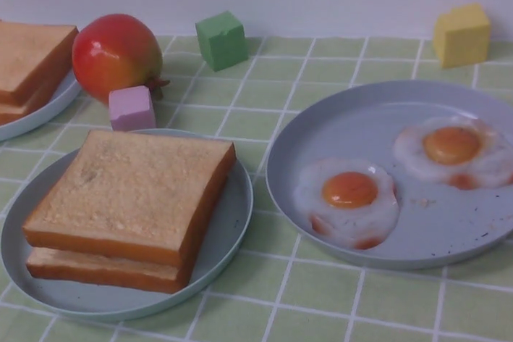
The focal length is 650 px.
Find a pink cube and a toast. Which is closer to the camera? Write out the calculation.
Pink cube: at (132, 113), depth ≈ 53.1 cm
Toast: at (125, 209), depth ≈ 43.6 cm
Comparison: 43.6 < 53.1
Closer to the camera: toast
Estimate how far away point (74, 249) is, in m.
0.434
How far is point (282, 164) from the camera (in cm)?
49.0
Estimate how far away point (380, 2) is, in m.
0.581
